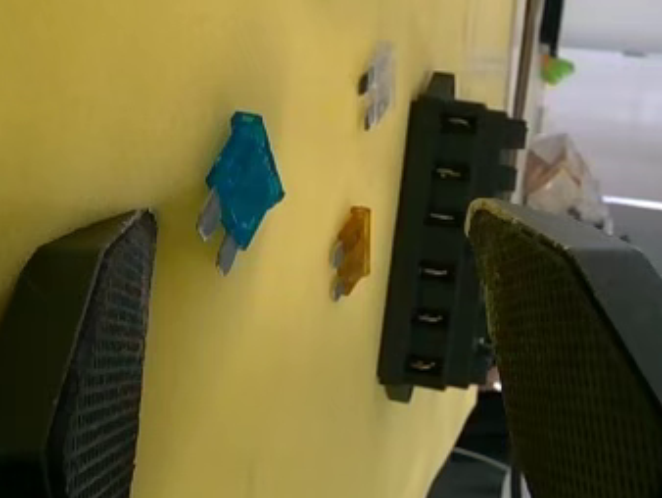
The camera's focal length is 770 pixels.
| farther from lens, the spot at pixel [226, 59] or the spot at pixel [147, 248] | The spot at pixel [226, 59] |
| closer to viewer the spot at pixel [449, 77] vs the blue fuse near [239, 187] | The blue fuse near [239, 187] |
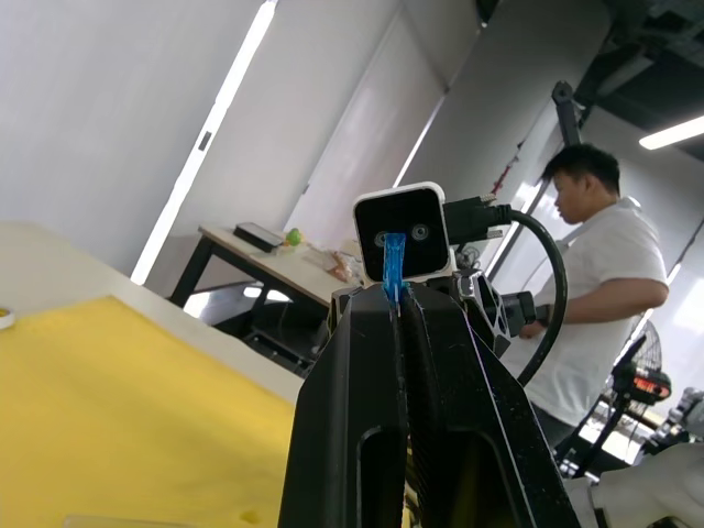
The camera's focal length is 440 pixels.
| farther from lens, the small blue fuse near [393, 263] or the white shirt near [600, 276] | The white shirt |
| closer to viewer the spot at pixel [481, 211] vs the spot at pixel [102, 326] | The spot at pixel [481, 211] |
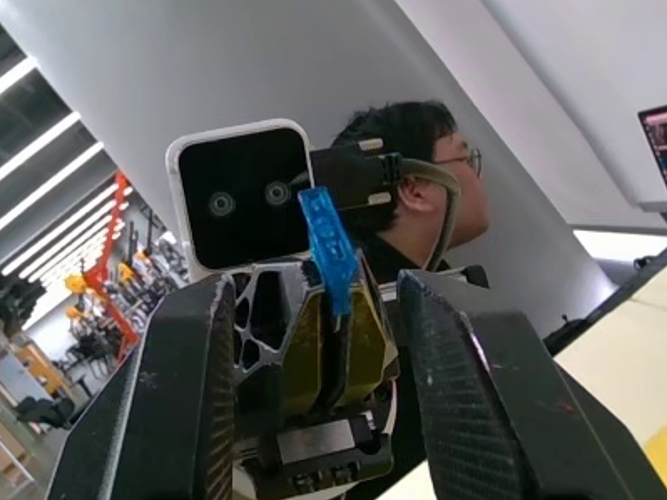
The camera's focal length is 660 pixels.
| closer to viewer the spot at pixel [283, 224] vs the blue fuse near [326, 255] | The blue fuse near [326, 255] |
